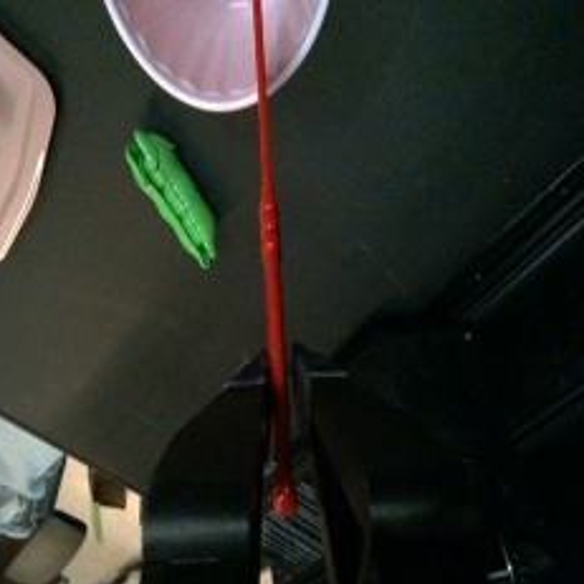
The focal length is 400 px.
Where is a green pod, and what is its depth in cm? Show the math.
Position in the image: (160, 173)
Endpoints: (157, 207), (192, 187)
Size in pixels = √((192 − 157)² + (207 − 187)²) = 40 px
Actual size ≈ 2.9 cm
Depth = focal length × actual size / size in pixels = 400 × 2.9 / 40 = 29.0 cm
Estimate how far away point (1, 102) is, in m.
0.282
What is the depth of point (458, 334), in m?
0.376
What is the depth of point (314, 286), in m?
0.359
